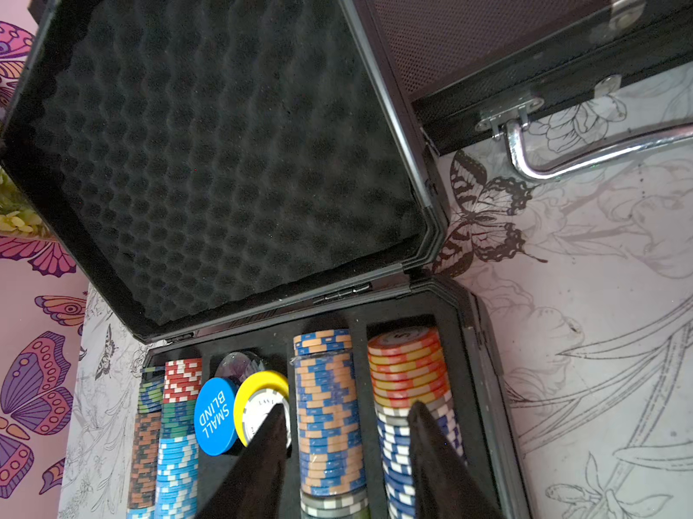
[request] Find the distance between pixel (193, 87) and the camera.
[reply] 178 millimeters
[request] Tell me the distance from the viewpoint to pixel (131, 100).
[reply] 198 millimeters
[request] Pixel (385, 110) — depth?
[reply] 122 millimeters
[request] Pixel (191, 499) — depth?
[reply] 223 millimeters
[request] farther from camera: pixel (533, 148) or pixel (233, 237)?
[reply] pixel (233, 237)
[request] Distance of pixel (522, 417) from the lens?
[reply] 161 millimeters
